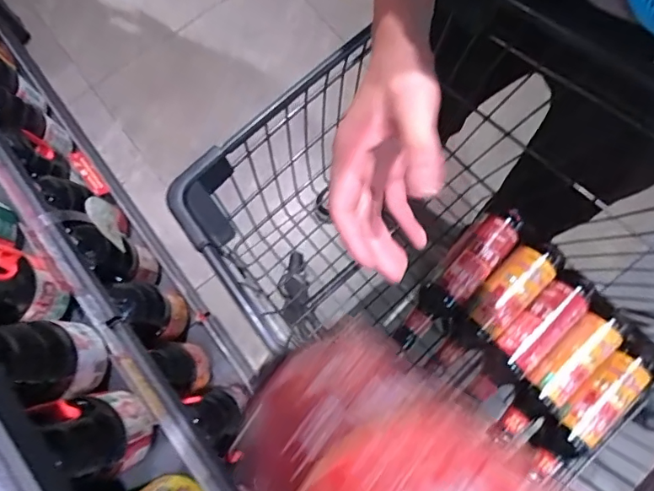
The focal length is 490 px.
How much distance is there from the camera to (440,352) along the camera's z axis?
68.2cm

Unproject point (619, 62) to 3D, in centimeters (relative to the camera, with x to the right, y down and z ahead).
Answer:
(25.1, -15.7, 41.6)

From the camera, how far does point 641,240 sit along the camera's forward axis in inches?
21.15

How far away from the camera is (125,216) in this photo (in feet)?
3.470

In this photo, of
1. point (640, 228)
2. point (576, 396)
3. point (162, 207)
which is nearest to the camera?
point (640, 228)

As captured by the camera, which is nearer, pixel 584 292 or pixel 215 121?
pixel 584 292

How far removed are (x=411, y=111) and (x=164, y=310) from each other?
0.728 metres

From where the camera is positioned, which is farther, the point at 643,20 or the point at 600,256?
the point at 600,256

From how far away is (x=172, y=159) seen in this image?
1239mm

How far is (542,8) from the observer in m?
0.422

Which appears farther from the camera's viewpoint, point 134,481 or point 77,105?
point 77,105

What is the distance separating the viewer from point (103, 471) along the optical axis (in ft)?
1.637

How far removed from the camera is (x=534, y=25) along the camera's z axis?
43.4 centimetres

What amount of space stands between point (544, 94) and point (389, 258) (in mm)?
511

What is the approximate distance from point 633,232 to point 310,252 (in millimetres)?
402

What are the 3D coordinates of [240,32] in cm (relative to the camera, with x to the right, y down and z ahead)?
(-23.7, -58.4, 133.2)

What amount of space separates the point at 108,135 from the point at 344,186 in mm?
1129

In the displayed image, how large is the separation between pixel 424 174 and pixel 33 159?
866 millimetres

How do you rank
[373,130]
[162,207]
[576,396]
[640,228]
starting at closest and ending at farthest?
[373,130]
[640,228]
[576,396]
[162,207]

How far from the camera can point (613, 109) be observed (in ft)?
1.451

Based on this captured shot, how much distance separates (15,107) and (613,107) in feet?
3.229

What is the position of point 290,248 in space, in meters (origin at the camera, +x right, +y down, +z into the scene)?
(-0.053, 0.004, 0.699)

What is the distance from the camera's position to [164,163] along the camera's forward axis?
1236 mm
